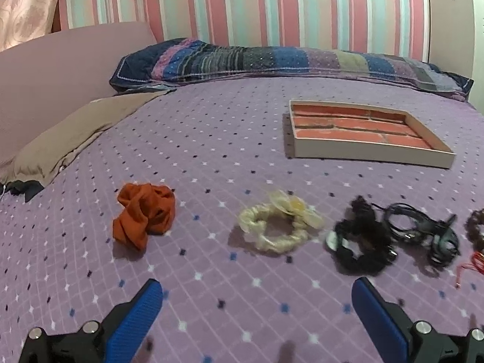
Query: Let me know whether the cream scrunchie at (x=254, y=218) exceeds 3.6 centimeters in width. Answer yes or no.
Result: yes
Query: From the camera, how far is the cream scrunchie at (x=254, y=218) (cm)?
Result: about 23.0 centimeters
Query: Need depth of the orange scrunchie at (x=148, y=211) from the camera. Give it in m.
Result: about 0.217 meters
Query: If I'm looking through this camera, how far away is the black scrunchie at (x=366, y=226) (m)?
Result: about 0.214 meters
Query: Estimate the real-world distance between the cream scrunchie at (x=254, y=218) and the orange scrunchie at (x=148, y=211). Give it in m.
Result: about 0.109 meters
